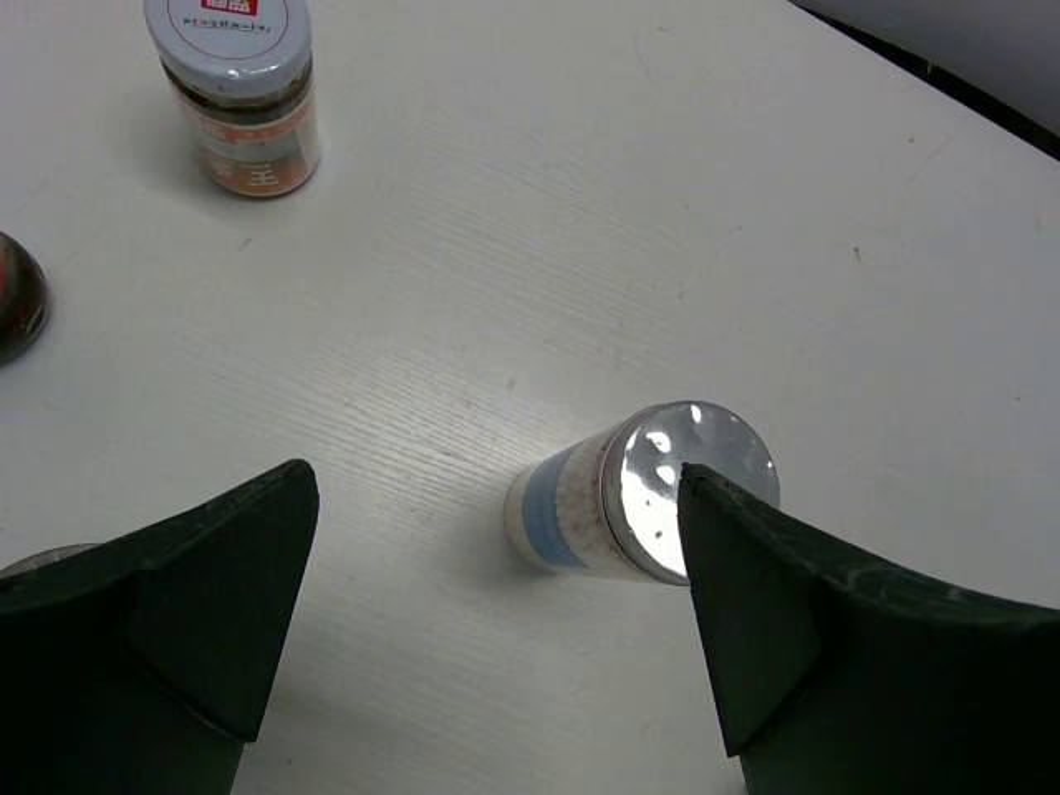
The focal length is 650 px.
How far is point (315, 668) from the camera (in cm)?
29.6
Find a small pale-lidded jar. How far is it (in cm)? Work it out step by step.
Pixel: (237, 57)
Endpoints: (179, 100), (311, 90)
Size in the image = sqrt((311 - 179)^2 + (100 - 90)^2) = 132 px
Actual size: about 5.4 cm
Distance = focal length * actual size / size in the image = 650 * 5.4 / 132 = 26.6 cm
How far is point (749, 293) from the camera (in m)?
0.401
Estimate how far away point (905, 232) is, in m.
0.445
